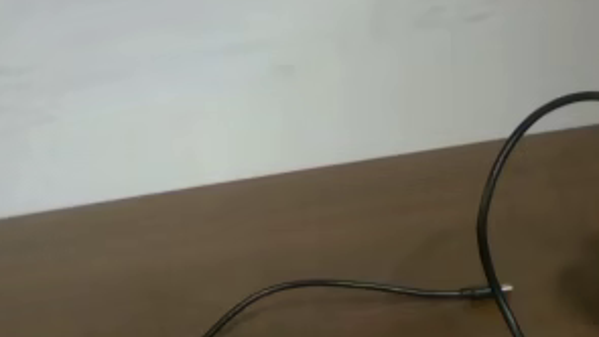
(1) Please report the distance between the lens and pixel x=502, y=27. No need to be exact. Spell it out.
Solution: fifty-seven centimetres
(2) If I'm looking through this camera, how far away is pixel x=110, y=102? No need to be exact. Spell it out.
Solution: sixty-four centimetres
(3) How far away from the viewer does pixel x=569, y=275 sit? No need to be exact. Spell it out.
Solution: forty centimetres
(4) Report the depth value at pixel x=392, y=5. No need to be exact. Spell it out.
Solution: fifty-eight centimetres
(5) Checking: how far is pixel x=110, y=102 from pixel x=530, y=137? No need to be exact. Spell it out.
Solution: thirty-nine centimetres
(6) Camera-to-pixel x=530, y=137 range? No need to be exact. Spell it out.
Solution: sixty centimetres
